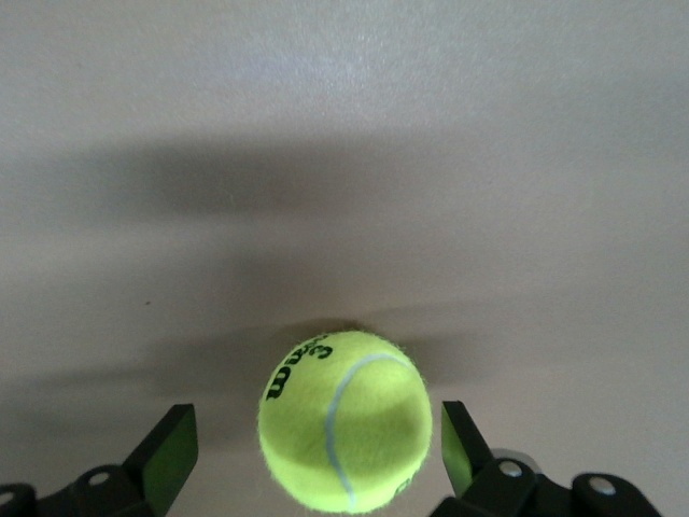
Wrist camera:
Q: What is the distance between the camera and the point at <336, 330>?
A: The point at <336, 330> sits about 7.6 in away.
Q: how much further is the point at <88, 194> than the point at <89, 501> from the cam
A: 2.7 in farther.
Q: Give me the range from the camera to the point at <473, 393>.
A: Estimated at 8.2 in.
Q: Looking at this photo, is the point at <536, 323> or the point at <50, 249> farther from where the picture was taken?
A: The point at <536, 323> is more distant.
Q: How far from the point at <336, 330> is the point at <536, 323>?
A: That's roughly 3.8 in.
Q: how far the point at <50, 249> from the point at <525, 171>
A: Just about 7.9 in.
Q: camera to the point at <525, 171> distance pls
A: About 6.9 in.
